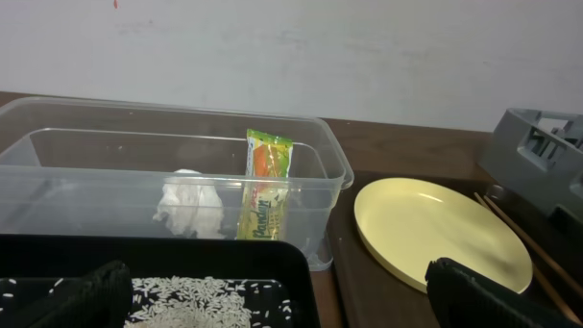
In tool coordinates, the vertical delta from the gripper's pointing axis to the rice is 14.1cm down.
Along where the gripper points, the separation between its tips and the plate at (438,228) is 23.0cm.
The approach depth from the fingertips to the rice is about 10.6cm.
